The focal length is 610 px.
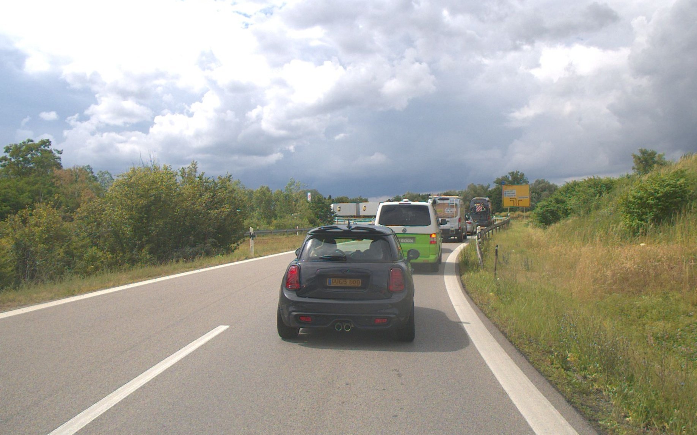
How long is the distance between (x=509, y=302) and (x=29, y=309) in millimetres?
8080

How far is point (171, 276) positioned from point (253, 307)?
6098 mm

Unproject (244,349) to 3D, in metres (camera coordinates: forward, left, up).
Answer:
(7.24, 1.23, -1.48)

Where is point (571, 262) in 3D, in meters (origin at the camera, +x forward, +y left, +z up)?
(16.36, -5.98, -1.14)

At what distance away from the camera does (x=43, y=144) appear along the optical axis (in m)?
73.5

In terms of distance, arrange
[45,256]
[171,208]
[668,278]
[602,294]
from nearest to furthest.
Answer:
[668,278]
[602,294]
[45,256]
[171,208]

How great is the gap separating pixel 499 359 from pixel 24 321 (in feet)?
22.6

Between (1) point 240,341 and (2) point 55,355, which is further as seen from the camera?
(1) point 240,341

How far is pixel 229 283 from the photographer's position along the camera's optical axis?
47.3 feet

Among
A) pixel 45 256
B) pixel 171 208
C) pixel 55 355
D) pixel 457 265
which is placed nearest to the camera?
pixel 55 355

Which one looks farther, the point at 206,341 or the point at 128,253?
the point at 128,253

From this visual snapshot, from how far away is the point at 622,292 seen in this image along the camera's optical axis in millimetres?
11514

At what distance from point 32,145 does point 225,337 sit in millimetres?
74265

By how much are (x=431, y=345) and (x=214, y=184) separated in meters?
27.5

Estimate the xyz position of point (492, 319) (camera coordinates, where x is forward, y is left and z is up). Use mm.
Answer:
(9386, -2205, -1487)

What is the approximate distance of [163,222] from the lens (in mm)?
26703

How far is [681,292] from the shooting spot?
36.5 ft

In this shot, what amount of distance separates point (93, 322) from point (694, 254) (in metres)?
11.4

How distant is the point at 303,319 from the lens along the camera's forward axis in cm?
734

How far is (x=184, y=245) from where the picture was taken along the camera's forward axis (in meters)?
30.8

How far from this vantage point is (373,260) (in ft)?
23.7

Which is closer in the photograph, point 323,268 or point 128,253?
point 323,268

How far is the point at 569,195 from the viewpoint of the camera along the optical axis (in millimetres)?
69742
